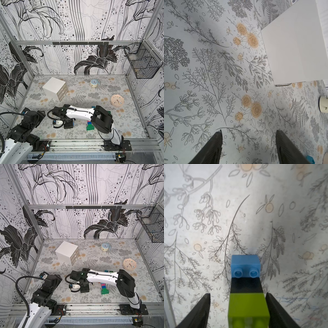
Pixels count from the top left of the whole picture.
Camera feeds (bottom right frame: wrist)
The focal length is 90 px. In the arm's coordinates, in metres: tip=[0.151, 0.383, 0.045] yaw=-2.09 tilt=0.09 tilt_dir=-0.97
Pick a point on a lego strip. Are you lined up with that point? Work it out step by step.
Lego strip: at (246, 284)
Going straight down, the gripper lands at: (238, 298)
Offset right in the image ≈ 0.008 m
Offset up in the image ≈ 0.014 m
Image right, in the arm's axes = (cos(yaw), sin(yaw)) = (cos(-2.09), sin(-2.09)) = (-0.496, -0.868)
Image up, in the arm's axes = (-sin(yaw), cos(yaw)) = (0.868, -0.496)
Move = offset right × image right + offset up × image up = 0.008 × (-0.496, -0.868) + 0.014 × (0.868, -0.496) = (0.008, -0.014) m
Goal = tip + move = (0.151, 0.383) + (0.008, -0.014) = (0.159, 0.369) m
Length of the move = √(0.008² + (-0.014)²) = 0.016 m
Lined up (within 0.02 m)? 0.016 < 0.02, so yes
